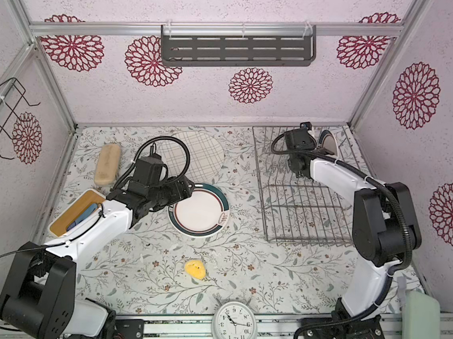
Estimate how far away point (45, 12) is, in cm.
91.1
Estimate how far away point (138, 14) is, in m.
0.924
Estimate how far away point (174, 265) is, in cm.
87.4
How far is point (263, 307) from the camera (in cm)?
80.4
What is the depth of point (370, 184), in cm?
55.5
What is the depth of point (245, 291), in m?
0.831
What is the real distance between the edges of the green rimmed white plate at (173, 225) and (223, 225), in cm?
15.5
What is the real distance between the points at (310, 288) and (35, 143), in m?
0.986
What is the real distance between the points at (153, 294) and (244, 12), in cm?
87.6
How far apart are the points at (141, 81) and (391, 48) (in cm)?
87.6
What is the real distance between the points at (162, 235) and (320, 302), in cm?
48.8
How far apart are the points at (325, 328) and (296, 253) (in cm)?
20.3
